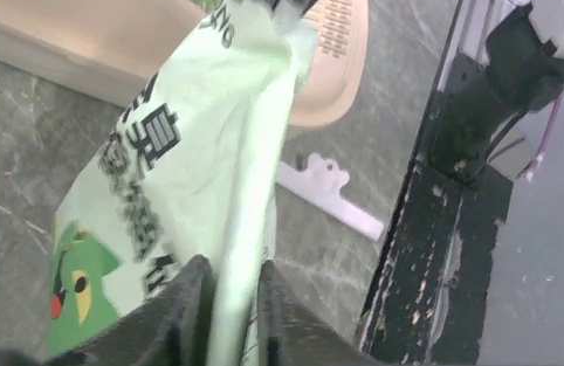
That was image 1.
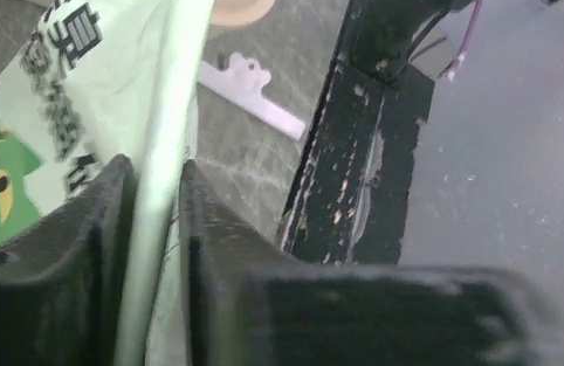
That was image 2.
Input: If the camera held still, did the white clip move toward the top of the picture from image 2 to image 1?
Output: no
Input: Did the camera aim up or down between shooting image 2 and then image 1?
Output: up
